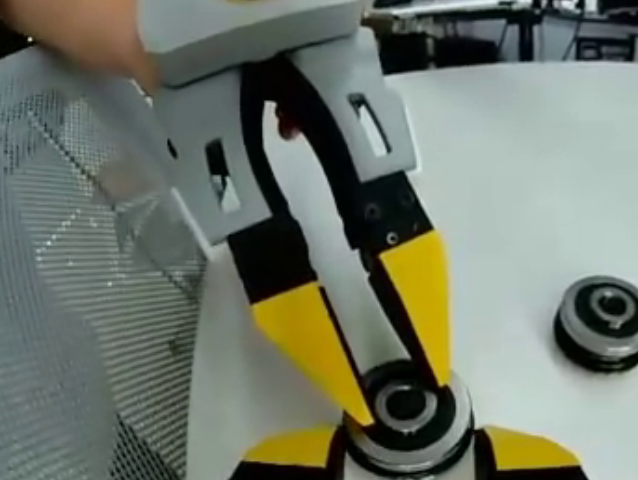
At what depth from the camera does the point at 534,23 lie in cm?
61.1

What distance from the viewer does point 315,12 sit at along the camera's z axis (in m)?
0.093

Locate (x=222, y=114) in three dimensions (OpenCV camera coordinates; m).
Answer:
(-0.032, -0.039, 0.119)

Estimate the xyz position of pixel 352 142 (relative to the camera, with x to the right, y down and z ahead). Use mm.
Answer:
(10, -31, 123)

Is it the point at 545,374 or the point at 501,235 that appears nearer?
the point at 545,374

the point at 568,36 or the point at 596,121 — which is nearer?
the point at 596,121

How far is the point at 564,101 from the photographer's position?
1.214 ft

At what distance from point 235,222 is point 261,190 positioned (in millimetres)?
12

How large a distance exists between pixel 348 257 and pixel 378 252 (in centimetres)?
9.7

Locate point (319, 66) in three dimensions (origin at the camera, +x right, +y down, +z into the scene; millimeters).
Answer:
(-2, -56, 120)

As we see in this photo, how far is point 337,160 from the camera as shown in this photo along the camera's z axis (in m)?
0.130

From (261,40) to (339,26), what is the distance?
0.025m

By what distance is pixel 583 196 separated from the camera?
0.214 meters

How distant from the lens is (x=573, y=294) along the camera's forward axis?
0.133m

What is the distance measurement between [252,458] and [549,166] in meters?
0.273

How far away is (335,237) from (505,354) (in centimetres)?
12.2

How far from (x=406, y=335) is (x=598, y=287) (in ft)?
0.285

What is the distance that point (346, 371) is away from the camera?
0.109 meters

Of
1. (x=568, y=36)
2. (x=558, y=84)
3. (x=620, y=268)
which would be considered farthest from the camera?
(x=568, y=36)

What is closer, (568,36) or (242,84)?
(242,84)

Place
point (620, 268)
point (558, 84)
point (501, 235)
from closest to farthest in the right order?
point (620, 268), point (501, 235), point (558, 84)

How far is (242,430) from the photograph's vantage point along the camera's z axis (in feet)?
0.465

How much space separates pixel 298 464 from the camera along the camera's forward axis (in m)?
0.087
